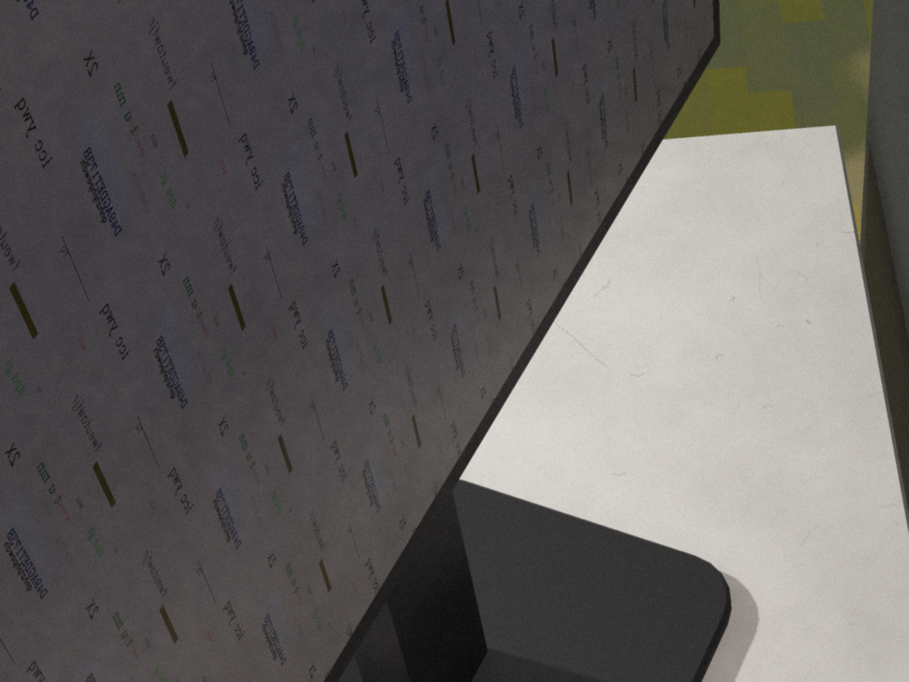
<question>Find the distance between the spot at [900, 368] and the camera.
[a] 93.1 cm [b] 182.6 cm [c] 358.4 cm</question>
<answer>a</answer>
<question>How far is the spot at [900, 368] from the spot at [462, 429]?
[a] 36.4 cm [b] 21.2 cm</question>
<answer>a</answer>
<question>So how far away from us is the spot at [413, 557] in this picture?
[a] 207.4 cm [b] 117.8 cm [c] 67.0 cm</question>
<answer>c</answer>
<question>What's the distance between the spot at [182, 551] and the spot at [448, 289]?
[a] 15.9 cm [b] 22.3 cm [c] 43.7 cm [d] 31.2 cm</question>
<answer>a</answer>
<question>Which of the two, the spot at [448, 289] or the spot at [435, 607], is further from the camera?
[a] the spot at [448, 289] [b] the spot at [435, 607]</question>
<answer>b</answer>
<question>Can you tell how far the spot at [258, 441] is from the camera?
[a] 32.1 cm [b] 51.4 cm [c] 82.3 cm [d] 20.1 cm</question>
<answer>b</answer>
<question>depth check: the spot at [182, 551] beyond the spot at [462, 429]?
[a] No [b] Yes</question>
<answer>a</answer>
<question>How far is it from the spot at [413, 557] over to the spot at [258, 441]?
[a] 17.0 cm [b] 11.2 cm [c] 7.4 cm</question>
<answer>a</answer>
